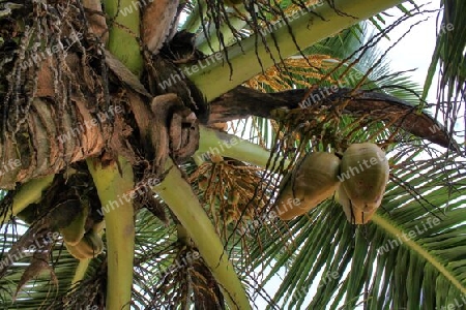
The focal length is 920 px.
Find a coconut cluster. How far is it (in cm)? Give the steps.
Pixel: (339, 180)
Opposite edges: (278, 196), (388, 172)
Size in the image = √((388 - 278)² + (196 - 172)²) = 113 px
Actual size ≈ 32.8 cm
Distance = focal length × actual size / size in the image = 920 × 32.8 / 113 = 267.0 cm
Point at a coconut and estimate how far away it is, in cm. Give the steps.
Pixel: (308, 184)
Opposite edges: (279, 216), (335, 155)
Size in the image = √((335 - 279)² + (216 - 155)²) = 83 px
Actual size ≈ 24.1 cm
Distance = focal length × actual size / size in the image = 920 × 24.1 / 83 = 267.1 cm
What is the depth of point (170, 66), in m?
2.86
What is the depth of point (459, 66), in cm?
254.9
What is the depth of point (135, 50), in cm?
284.9
